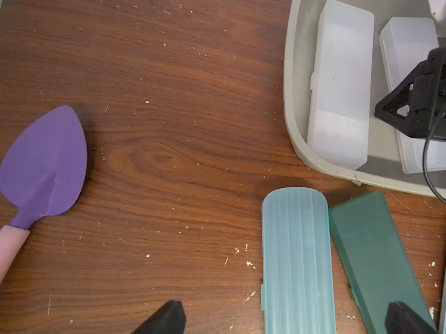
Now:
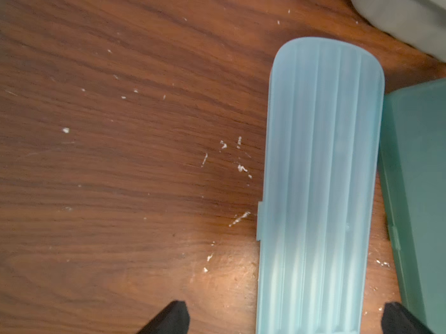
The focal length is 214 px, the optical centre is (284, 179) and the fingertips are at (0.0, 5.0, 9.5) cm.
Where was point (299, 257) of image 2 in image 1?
[289, 319]
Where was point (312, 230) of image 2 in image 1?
[296, 299]
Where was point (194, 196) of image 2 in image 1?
[220, 285]
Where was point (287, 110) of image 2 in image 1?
[273, 228]
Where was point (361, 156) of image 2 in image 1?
[320, 245]
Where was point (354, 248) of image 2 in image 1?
[325, 308]
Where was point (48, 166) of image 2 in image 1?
[136, 278]
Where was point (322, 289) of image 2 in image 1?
out of view
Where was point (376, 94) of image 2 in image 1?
[323, 210]
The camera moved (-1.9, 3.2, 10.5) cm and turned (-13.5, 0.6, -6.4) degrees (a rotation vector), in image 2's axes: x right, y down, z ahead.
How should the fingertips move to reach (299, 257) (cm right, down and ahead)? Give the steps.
Match in image 1: (289, 319)
Lens distortion: small, but non-square pixels can throw off triangulation
Depth ≈ 14.3 cm
Right of the camera ≈ 1.0 cm
Down from the camera ≈ 4.8 cm
Offset = (right, down, depth) - fingertips = (1.0, 4.8, 14.3) - (0.0, 5.0, 9.5) = (1.0, -0.2, 4.8) cm
Would closing now pinch that exact spot? no
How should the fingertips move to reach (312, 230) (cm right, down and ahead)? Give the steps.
Match in image 1: (296, 299)
Lens distortion: small, but non-square pixels can throw off triangulation
Depth ≈ 14.3 cm
Right of the camera ≈ 1.9 cm
Down from the camera ≈ 3.2 cm
Offset = (right, down, depth) - fingertips = (1.9, 3.2, 14.3) - (0.0, 5.0, 9.5) = (1.9, -1.8, 4.8) cm
Would closing now pinch that exact spot? no
